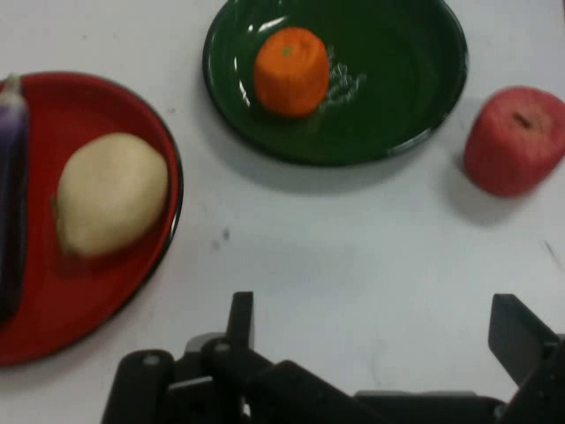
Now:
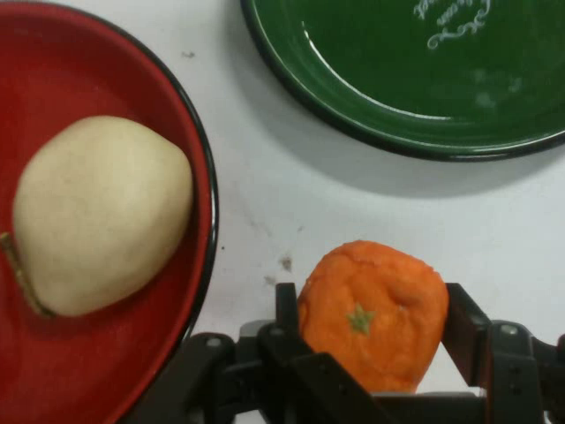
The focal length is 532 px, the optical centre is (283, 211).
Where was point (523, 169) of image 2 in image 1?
[375, 178]
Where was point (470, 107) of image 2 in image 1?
[345, 142]
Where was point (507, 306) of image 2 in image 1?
[363, 257]
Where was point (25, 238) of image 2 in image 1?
[65, 199]
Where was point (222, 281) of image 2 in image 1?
[184, 245]
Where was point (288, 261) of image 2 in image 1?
[227, 232]
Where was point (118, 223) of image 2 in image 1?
[121, 191]
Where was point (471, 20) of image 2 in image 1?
[346, 93]
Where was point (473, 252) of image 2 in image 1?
[344, 226]
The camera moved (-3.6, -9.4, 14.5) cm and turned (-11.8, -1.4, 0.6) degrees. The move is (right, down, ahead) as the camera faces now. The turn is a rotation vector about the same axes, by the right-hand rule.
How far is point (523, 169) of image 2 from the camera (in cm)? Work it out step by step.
Match in image 1: (375, 178)
Lens distortion: small
Corrected for the turn = (375, 178) rotated by (11.8, 1.4, -0.6) degrees = (391, 63)
Shift in x = 391 - 523 = -132 px
Pixels from centre = 391 - 283 = 108 px
Depth = (focal length * move right - pixels from centre * move ahead) / shift = (532 * (-3.6) - 108 * 14.5) / (-132) = (-1915.2 - 1566) / (-132) = -3481.2 / (-132) = 26.4 cm
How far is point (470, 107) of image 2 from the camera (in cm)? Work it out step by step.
Match in image 1: (345, 142)
Lens distortion: small
Corrected for the turn = (345, 142) rotated by (11.8, 1.4, -0.6) degrees = (360, 25)
Shift in x = 360 - 470 = -110 px
Pixels from centre = 360 - 283 = 77 px
Depth = (focal length * move right - pixels from centre * move ahead) / shift = (532 * (-3.6) - 77 * 14.5) / (-110) = (-1915.2 - 1116.5) / (-110) = -3031.7 / (-110) = 27.6 cm
